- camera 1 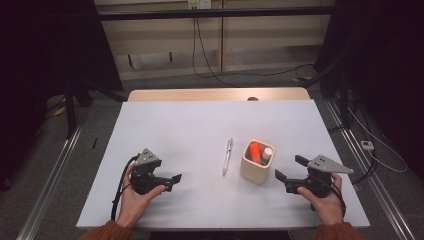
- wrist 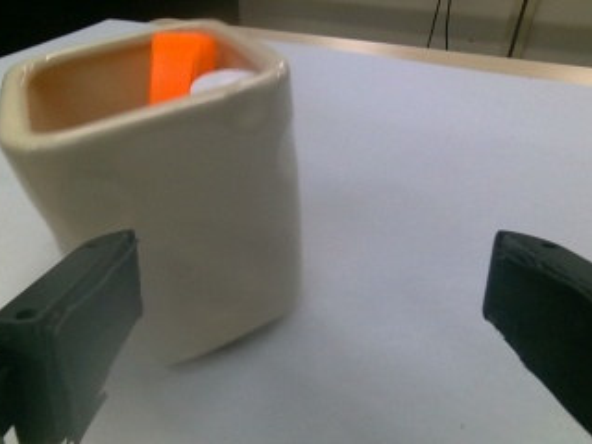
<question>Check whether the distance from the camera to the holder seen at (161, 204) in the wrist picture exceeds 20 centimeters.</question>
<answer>no</answer>
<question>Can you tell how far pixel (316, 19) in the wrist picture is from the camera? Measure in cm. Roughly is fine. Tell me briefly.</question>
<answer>Maybe 159 centimeters.</answer>
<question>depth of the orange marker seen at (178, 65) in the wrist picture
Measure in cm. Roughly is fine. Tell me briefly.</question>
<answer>It's 15 centimeters away.</answer>
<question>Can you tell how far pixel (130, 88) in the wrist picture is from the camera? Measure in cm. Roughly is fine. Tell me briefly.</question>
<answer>16 centimeters from the camera.</answer>
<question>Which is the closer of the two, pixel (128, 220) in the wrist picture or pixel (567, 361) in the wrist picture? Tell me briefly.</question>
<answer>Going with pixel (567, 361) in the wrist picture.</answer>
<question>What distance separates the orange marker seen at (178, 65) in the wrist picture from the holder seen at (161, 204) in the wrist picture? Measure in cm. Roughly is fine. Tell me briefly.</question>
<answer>I get 6 centimeters.</answer>
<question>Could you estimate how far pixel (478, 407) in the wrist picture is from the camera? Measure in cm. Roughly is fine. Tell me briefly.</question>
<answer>That's 15 centimeters.</answer>
